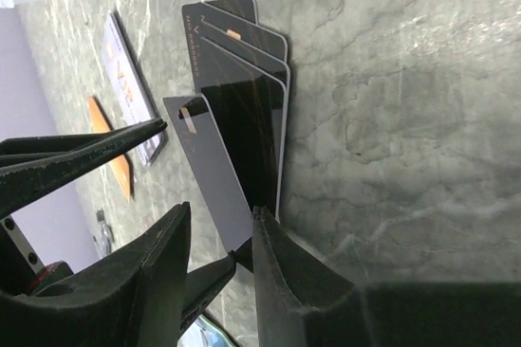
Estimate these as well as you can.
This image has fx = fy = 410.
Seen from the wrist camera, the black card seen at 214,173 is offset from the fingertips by 0.3 cm to the left.
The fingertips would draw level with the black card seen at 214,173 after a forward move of 2.8 cm.
